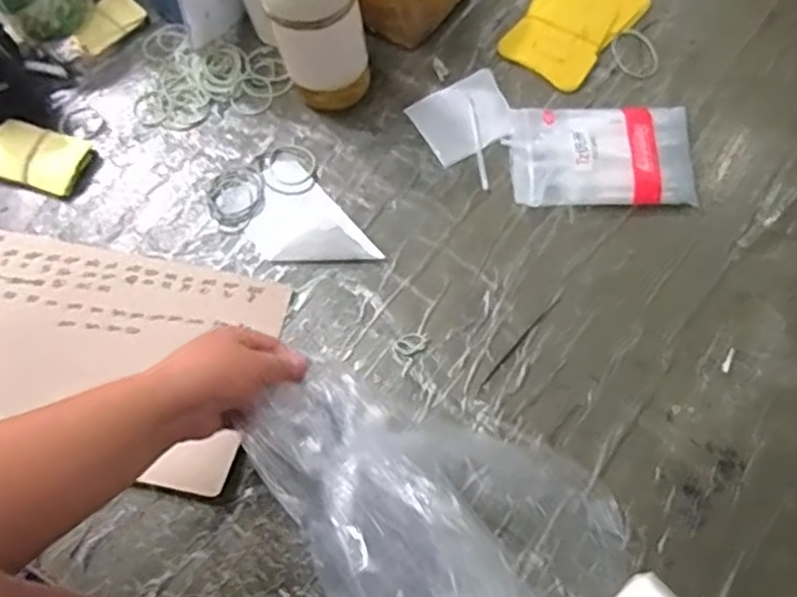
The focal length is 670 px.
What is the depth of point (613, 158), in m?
0.657
